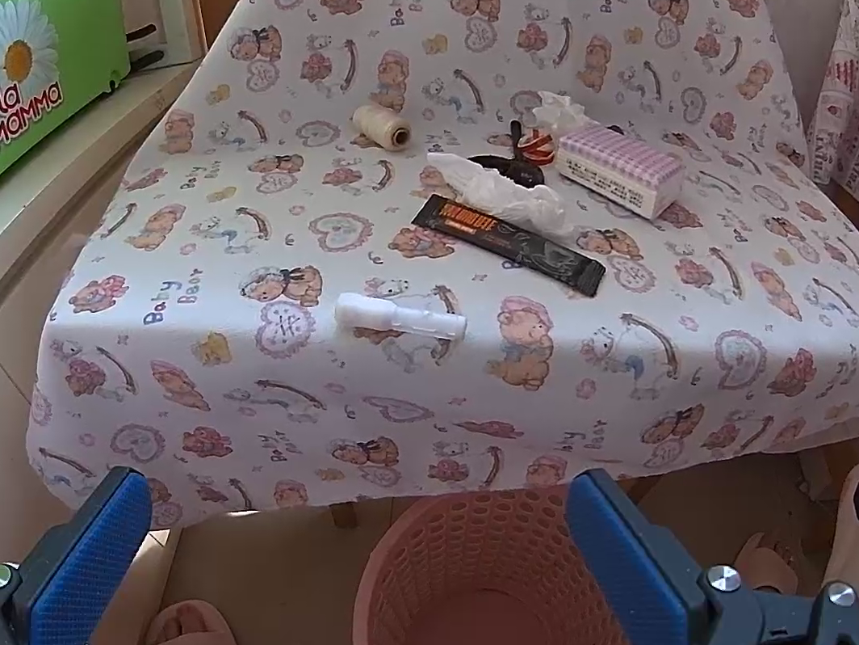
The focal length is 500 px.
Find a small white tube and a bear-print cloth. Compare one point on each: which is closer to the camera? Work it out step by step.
Small white tube: pixel (401, 318), depth ~ 19.3 cm
Bear-print cloth: pixel (327, 241), depth ~ 24.7 cm
Depths: 19.3 < 24.7
Closer: small white tube
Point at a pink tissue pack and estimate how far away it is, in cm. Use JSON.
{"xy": [623, 168], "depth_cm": 24.5}
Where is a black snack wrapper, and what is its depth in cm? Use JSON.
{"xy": [510, 245], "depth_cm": 22.8}
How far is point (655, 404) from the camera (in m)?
0.195
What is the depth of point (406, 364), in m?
0.198
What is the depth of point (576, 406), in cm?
20.0
